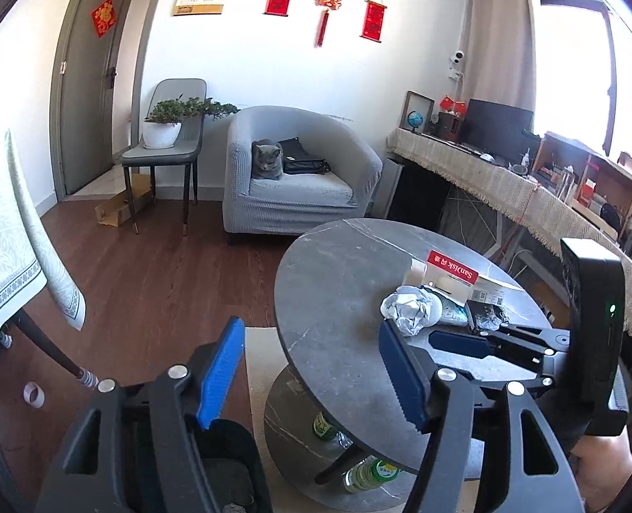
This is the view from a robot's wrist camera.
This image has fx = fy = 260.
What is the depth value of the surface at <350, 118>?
approximately 1.545 meters
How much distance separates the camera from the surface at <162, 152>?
approximately 1.013 meters
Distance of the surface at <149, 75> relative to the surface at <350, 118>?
approximately 1.362 meters
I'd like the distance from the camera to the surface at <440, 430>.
approximately 0.051 meters
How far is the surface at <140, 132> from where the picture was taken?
approximately 1.251 meters
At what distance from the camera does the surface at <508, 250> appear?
approximately 1.076 meters
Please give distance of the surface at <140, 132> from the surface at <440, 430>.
approximately 1.879 meters
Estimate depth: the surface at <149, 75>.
approximately 1.051 meters
